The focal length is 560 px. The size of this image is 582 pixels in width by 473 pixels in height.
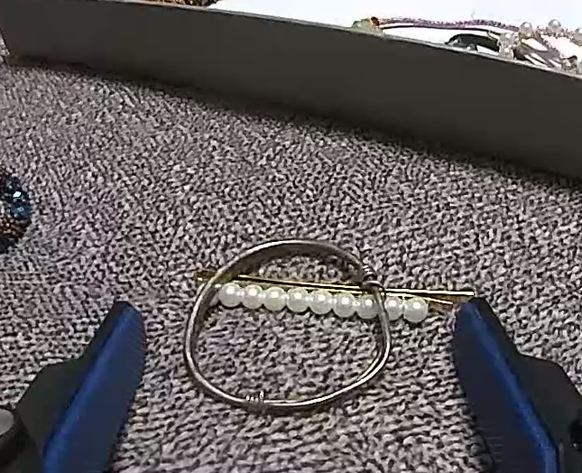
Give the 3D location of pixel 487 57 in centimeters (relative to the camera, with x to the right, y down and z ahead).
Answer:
(5.3, -4.7, 13.8)

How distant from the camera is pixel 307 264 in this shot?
14.3 centimetres

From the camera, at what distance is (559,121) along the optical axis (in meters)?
0.143

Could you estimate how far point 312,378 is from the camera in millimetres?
119

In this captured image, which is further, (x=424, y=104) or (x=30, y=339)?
(x=424, y=104)

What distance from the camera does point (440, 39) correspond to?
0.209 m

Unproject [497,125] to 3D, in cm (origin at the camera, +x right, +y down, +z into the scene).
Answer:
(6.1, -3.2, 15.4)

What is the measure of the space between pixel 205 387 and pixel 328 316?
34 mm

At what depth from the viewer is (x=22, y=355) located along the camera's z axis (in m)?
0.125

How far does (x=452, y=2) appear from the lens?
9.17 inches

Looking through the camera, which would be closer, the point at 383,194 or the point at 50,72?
the point at 383,194

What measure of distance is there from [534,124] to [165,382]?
0.396 feet

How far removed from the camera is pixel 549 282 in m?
0.132

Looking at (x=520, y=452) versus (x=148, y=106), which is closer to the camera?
(x=520, y=452)

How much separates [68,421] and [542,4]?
0.833 ft

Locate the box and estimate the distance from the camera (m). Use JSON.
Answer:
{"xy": [365, 97], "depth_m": 0.167}

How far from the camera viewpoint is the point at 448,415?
0.363 ft
